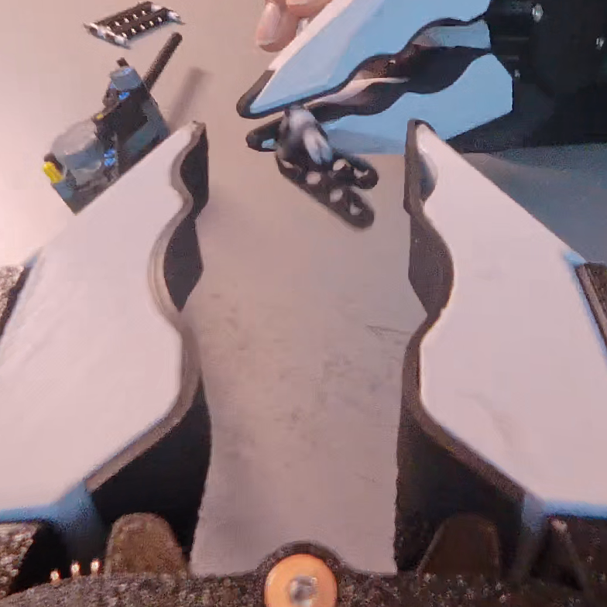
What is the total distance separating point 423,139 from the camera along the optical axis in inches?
4.83

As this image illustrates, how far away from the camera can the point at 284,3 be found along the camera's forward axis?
20.1cm

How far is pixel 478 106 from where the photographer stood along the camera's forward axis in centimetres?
20.7

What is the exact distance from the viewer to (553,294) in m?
0.089

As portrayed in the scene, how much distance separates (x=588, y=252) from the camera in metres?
0.284

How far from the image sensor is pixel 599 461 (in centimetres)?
7.0
